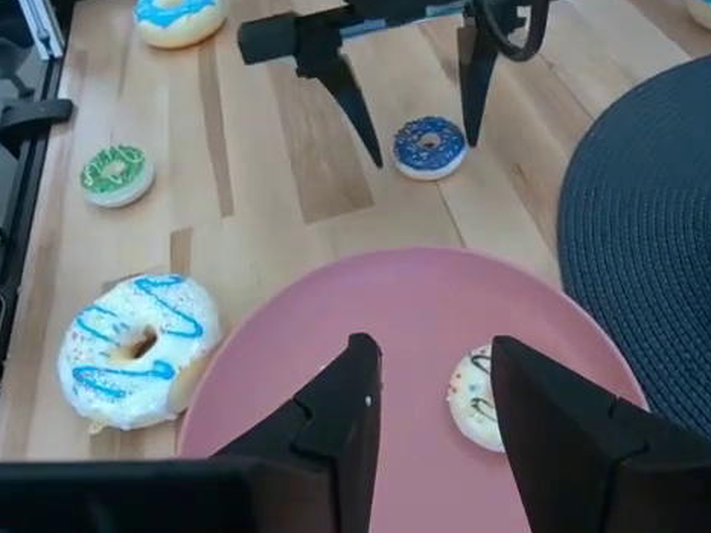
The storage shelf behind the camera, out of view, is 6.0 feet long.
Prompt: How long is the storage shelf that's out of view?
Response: The storage shelf is 6.0 feet long.

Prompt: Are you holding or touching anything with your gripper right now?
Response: My gripper doesn't appear to be holding anything; its fingers are open above the pink plate, near a small donut.

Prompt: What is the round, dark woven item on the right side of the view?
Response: A placemat

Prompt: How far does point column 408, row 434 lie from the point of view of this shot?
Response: 22.5 centimeters.

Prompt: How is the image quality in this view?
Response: Fairly bright, slightly soft

